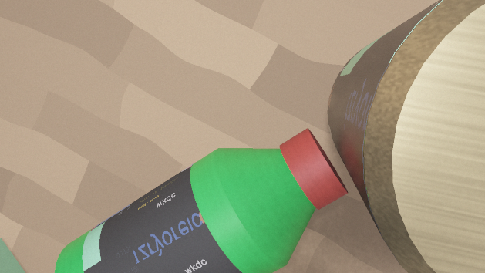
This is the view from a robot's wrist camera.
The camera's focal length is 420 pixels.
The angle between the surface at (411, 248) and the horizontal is 44°.
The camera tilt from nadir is 11°.
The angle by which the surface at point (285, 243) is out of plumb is 38°.
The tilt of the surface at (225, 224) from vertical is 80°.
